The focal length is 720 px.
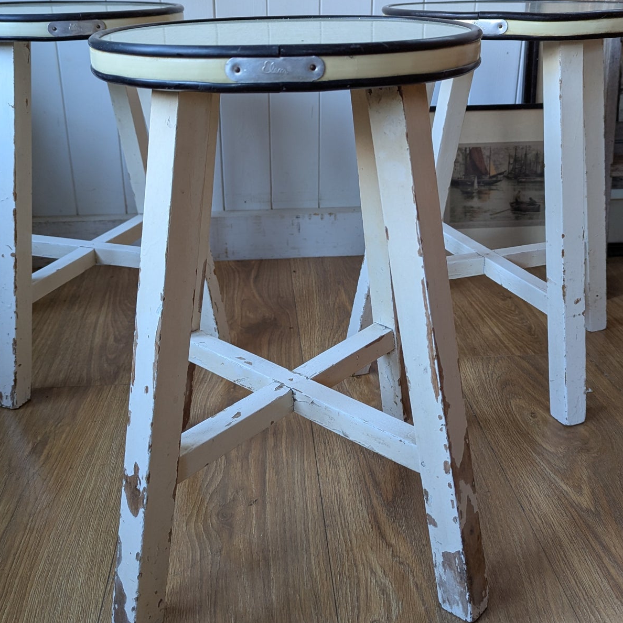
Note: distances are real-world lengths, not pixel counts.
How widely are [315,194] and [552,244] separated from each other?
0.76m

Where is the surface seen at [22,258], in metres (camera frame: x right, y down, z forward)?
(-0.46, -0.09, 1.14)

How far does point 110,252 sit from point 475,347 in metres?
0.69

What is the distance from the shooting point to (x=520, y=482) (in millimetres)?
1003

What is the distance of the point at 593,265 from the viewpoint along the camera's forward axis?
139cm

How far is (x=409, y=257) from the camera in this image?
69 cm

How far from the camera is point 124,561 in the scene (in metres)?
0.75

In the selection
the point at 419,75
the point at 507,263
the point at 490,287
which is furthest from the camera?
the point at 490,287

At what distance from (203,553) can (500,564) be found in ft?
1.16

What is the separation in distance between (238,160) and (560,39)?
891mm

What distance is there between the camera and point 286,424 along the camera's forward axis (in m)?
1.14

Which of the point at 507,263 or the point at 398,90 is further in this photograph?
the point at 507,263

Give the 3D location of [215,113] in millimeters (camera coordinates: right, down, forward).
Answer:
(-91, -187, 676)

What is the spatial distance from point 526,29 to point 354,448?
2.05 feet

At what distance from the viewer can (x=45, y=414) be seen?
1159 millimetres

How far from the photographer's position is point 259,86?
574 millimetres

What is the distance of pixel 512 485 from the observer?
1.00 m

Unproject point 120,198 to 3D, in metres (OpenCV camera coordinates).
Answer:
(-0.45, -0.27, 1.69)

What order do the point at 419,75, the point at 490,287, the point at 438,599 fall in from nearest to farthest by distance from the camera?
the point at 419,75
the point at 438,599
the point at 490,287

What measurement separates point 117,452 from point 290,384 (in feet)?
1.15

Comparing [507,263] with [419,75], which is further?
[507,263]

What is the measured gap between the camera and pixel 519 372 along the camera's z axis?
1.28m

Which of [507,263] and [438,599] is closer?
[438,599]
